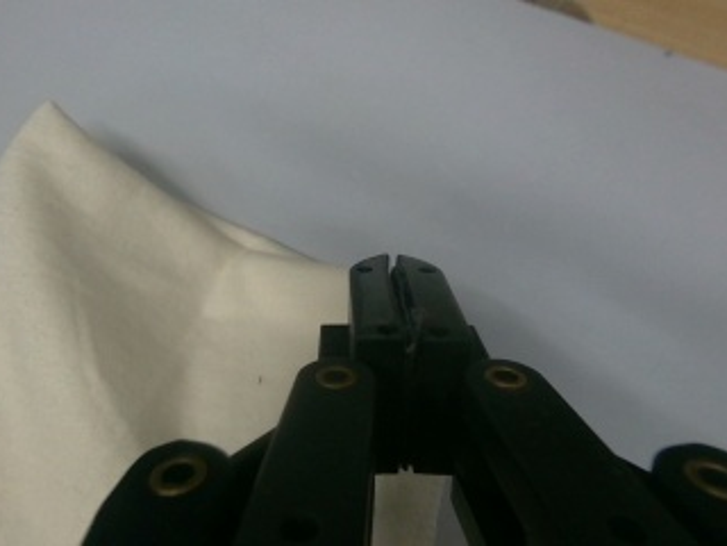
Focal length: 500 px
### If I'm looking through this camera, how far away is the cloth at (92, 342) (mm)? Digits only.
132

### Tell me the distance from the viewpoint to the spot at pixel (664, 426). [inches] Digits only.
5.0

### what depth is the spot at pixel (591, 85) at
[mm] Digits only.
173

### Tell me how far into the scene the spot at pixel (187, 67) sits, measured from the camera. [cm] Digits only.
17.2

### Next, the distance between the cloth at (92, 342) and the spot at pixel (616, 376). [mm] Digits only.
142

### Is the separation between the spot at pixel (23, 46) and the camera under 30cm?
Yes

